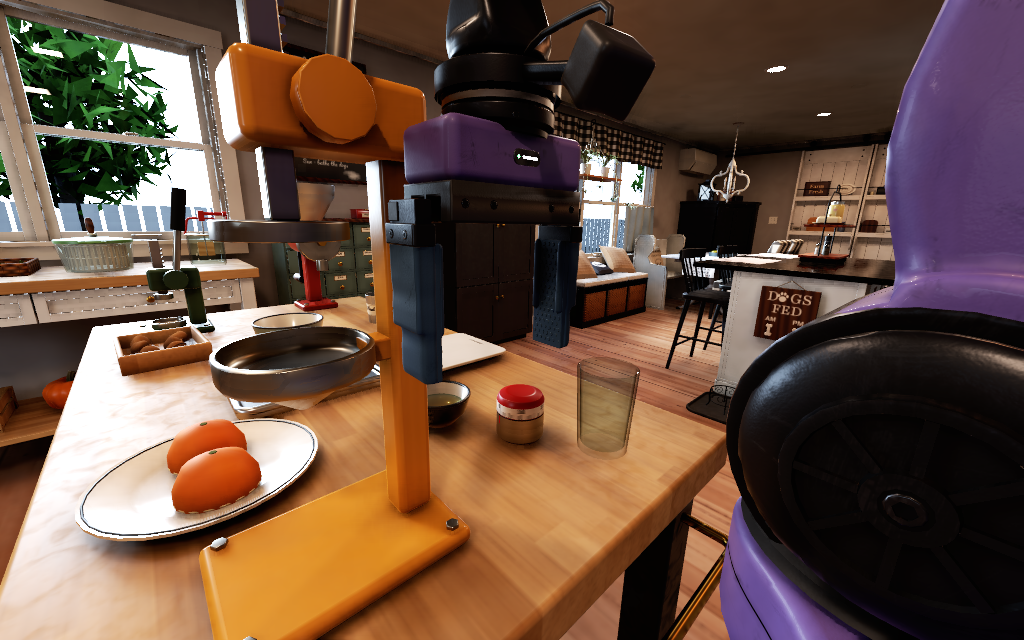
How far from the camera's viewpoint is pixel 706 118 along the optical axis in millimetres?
4810

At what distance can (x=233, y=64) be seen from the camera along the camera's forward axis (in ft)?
0.674

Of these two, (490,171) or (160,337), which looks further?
(160,337)

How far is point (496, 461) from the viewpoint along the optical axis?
18.23 inches

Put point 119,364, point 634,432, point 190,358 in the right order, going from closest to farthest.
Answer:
1. point 634,432
2. point 119,364
3. point 190,358

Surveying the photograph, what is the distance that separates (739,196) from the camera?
20.070ft

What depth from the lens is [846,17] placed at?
242.0 centimetres

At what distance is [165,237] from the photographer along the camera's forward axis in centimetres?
232.3

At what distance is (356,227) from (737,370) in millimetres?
2780

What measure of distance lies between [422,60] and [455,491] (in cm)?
356.7

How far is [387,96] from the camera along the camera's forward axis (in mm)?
258

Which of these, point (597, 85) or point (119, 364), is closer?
point (597, 85)

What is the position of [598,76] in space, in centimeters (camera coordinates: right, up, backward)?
(3.1, 8.6, -14.0)

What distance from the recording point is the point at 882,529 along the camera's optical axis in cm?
8.3

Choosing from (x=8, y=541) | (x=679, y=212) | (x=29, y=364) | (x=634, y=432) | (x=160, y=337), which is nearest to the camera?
(x=634, y=432)

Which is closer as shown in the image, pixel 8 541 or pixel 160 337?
pixel 160 337

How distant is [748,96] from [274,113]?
497.2cm

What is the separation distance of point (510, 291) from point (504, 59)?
138.49 inches

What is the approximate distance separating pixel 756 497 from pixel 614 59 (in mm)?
146

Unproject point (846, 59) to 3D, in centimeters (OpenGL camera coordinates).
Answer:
(257.1, 200.2, -302.8)

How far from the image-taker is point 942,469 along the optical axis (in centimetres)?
7.7

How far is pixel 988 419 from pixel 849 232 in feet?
24.129

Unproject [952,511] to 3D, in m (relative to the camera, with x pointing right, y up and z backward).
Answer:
(0.084, -0.036, -0.075)
